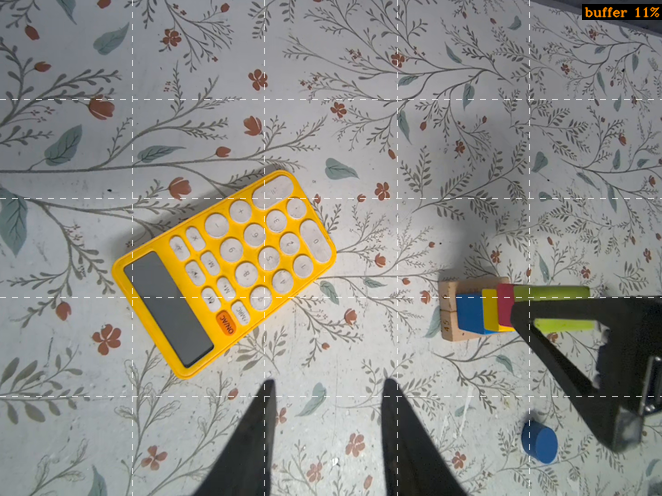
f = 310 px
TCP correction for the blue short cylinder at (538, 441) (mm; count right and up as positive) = [202, -217]
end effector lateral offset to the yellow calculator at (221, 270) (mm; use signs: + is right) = -73
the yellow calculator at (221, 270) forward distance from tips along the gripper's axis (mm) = 121
